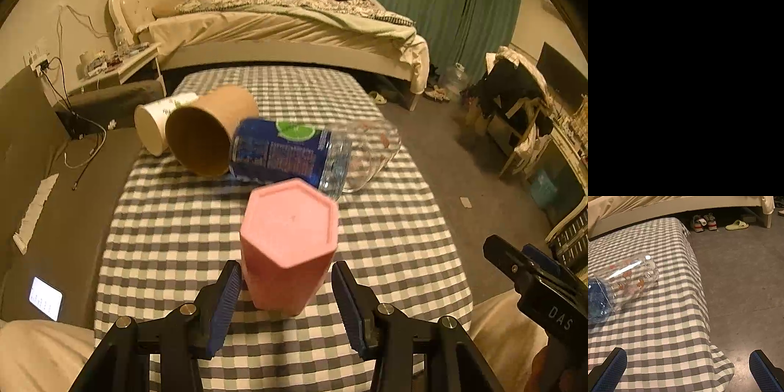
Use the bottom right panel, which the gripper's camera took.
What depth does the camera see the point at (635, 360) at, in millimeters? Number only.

188

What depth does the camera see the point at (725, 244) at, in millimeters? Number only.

1270

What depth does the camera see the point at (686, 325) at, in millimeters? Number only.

214

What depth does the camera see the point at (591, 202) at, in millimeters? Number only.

1155

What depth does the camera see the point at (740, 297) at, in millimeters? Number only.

883

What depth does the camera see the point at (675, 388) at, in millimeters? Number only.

158

